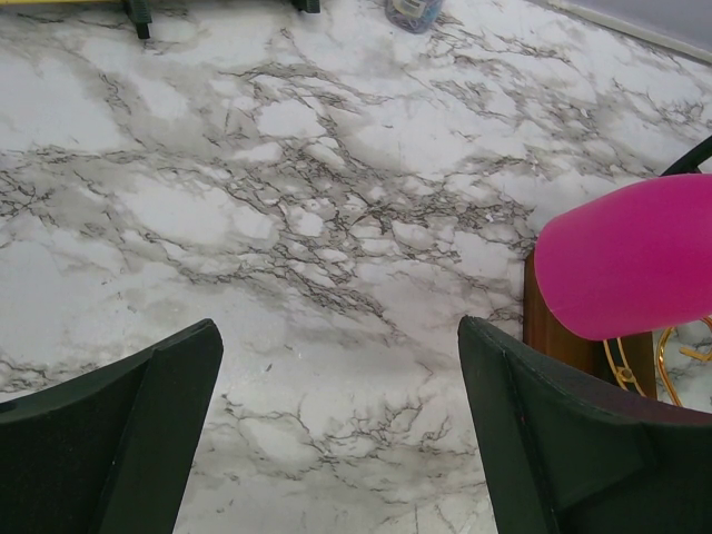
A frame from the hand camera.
Input: From the camera's viewpoint, is the surface at (377, 426) closer in than the surface at (589, 28)?
1. No
2. Yes
Output: 2.
Input: Need depth of the surface at (248, 275) from the camera.
1. 69.5 cm
2. 47.8 cm
3. 32.9 cm
Output: 3.
Input: quick q: the surface at (35, 342) under 10 cm from the cam?
1. No
2. Yes
Output: 1.
Input: Is the surface at (429, 424) nearer to the camera than the surface at (461, 217), or the other way round?
1. the surface at (429, 424)
2. the surface at (461, 217)
Output: 1.
Input: how far is the surface at (451, 279) from the surface at (461, 217) in real life
1. 2.4 cm
2. 6.3 cm
3. 3.9 cm
Output: 2.
Input: I need the actual distance from the surface at (589, 28) to the surface at (429, 424), not the on-screen one.
1. 53.1 cm
2. 15.3 cm
3. 98.9 cm
4. 28.5 cm
Output: 1.
Input: How far from the camera would you say the surface at (451, 279) is?
1. 12.6 cm
2. 37.8 cm
3. 21.8 cm
Output: 2.
